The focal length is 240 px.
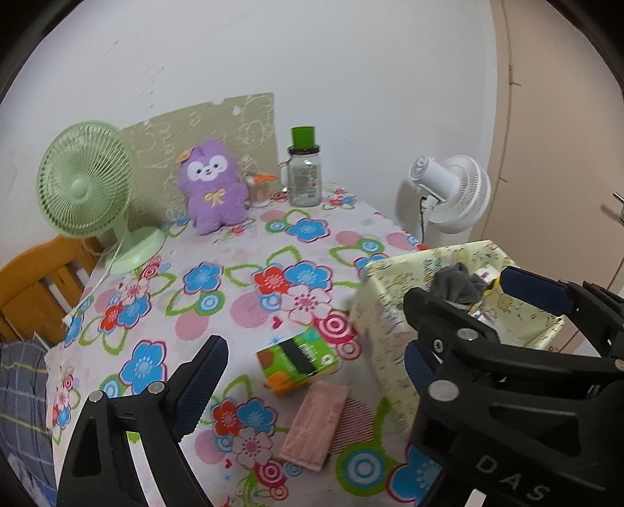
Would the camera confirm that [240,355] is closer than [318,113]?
Yes

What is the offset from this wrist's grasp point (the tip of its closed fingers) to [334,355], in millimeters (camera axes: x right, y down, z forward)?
(20, 47, 97)

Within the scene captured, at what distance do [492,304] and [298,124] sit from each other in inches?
23.29

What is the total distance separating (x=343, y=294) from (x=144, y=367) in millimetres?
291

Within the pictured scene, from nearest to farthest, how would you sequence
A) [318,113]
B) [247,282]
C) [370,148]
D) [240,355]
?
[240,355], [247,282], [318,113], [370,148]

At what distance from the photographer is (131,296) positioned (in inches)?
13.12

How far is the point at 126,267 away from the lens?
38.8cm

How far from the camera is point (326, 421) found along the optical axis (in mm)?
190

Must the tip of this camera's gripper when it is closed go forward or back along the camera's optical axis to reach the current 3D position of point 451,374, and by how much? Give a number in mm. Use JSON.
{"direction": "back", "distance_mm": 80}

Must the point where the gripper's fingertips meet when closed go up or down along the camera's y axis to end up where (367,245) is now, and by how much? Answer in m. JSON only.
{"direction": "up", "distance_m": 0.083}

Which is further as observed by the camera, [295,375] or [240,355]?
[240,355]

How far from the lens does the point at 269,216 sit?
20.44 inches

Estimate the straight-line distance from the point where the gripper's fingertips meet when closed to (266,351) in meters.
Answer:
0.127

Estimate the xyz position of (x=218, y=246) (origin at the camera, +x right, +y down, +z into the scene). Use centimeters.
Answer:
(-18.7, -5.1, 43.8)

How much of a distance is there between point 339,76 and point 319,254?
518 mm

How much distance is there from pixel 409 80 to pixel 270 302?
2.631ft

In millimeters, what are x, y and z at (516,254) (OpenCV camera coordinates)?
(1002, -90, 877)

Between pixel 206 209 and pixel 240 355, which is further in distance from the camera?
pixel 206 209

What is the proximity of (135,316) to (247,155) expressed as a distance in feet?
1.501

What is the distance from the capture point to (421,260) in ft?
0.757

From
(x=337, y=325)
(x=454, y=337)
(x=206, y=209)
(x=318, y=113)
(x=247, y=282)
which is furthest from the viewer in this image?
(x=318, y=113)

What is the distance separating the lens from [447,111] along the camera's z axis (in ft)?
2.214

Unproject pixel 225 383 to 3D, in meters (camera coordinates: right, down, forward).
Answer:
(-0.098, 0.121, 0.230)

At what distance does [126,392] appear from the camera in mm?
203

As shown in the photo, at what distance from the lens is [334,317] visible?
11.77 inches

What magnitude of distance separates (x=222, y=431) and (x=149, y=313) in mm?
226

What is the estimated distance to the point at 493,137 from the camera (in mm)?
778
